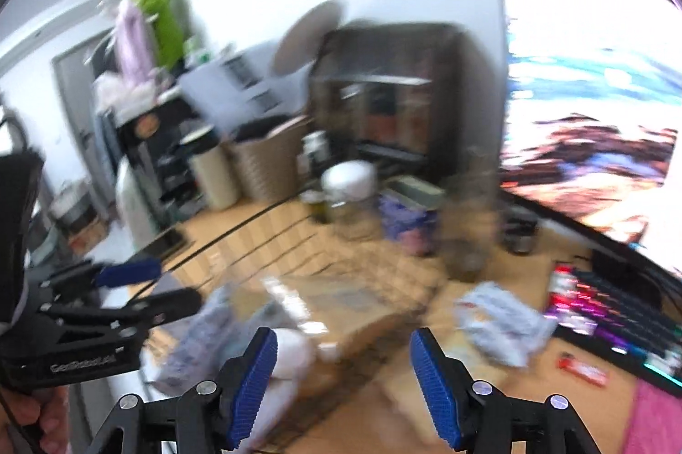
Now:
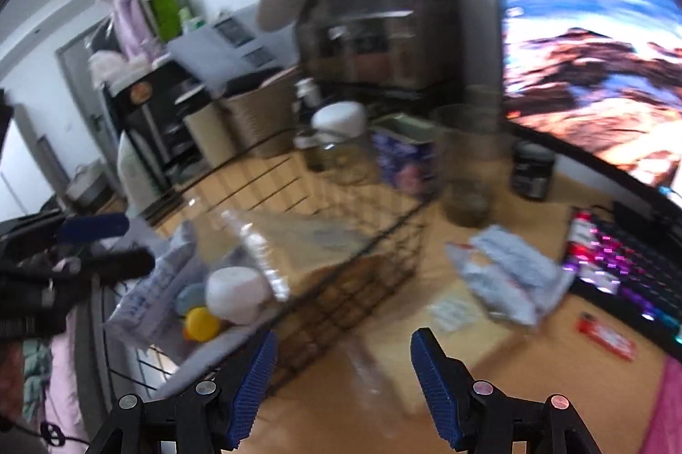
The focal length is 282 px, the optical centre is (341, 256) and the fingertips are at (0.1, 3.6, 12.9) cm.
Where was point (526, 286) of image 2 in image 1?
[516, 334]
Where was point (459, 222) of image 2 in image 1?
[457, 278]
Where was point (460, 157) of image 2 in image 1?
[457, 218]
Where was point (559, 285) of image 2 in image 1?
[543, 331]
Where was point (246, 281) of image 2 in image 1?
[291, 344]
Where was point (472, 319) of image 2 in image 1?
[473, 365]
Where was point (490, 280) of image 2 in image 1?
[488, 333]
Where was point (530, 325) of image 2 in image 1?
[519, 367]
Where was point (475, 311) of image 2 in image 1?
[475, 358]
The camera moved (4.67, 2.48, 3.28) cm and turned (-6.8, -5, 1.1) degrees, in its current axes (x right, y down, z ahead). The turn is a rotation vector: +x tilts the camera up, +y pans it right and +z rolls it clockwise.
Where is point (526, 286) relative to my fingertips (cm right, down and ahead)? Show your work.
In image 1: (516, 334)
Lens distortion: too large to triangulate
Estimated depth ≈ 21.4 cm
Right of the camera ≈ 16.6 cm
Down from the camera ≈ 2.7 cm
Offset = (right, down, depth) − fingertips = (16.6, 2.7, 21.4) − (0.1, 3.6, 12.9) = (16.5, -0.9, 8.5) cm
Between the fingers? no
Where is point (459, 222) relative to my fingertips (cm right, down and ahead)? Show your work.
In image 1: (457, 278)
Lens distortion: small
With the camera's turn undone = (457, 278) rotated by (6.8, 5, -1.1) degrees = (487, 242)
Shift in x = 487 − 459 = 28 px
Pixels from centre = 487 − 341 = 146 px
Depth = (focal length × move right − pixels from centre × move ahead) / shift = (282 × 4.67 − 146 × 3.28) / 28 = (1316.94 − 478.88) / 28 = 838.06 / 28 = 29.9 cm
Right of the camera ≈ 13.4 cm
Down from the camera ≈ -3.9 cm
Offset = (right, down, depth) − fingertips = (13.4, -3.9, 29.9) − (0.1, 3.6, 12.9) = (13.3, -7.5, 17.0) cm
Between the fingers? no
